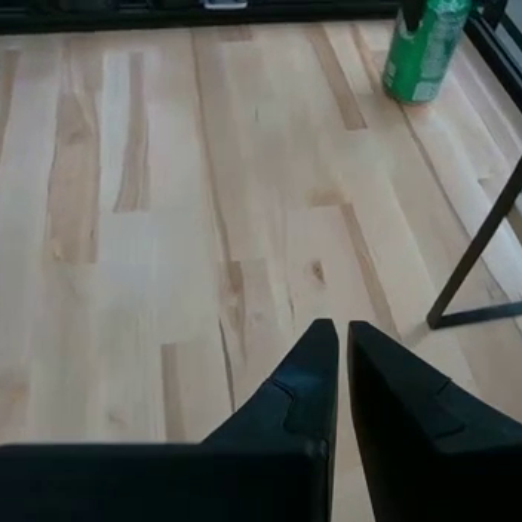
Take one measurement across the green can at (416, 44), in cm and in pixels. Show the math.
Actual size ≈ 6.3 cm
Opposite edges: (392, 37), (452, 56)
Apparent size = √((452 − 392)² + (56 − 37)²) = 63 px
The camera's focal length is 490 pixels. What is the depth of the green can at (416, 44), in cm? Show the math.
Depth = focal length × actual size / apparent size = 490 × 6.3 / 63 = 49.0 cm
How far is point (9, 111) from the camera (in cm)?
47.1
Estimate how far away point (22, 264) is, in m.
0.375
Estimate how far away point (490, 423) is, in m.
0.062
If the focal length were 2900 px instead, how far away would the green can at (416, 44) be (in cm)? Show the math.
Depth = focal length × actual size / apparent size = 2900 × 6.3 / 63 = 290.0 cm
